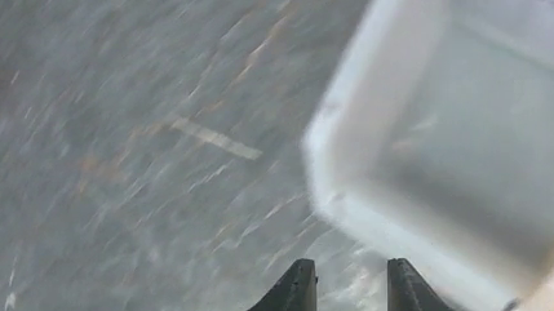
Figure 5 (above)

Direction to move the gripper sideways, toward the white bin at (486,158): right.
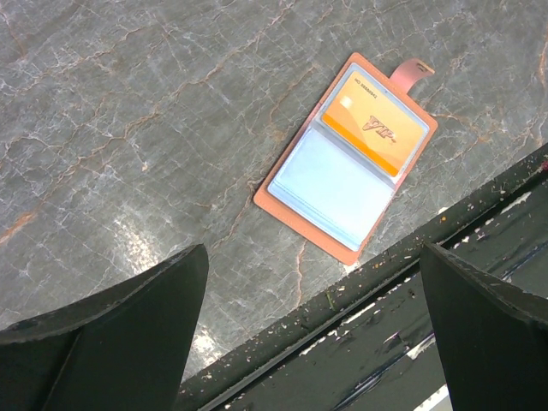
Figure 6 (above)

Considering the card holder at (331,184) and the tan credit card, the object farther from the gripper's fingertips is the tan credit card.
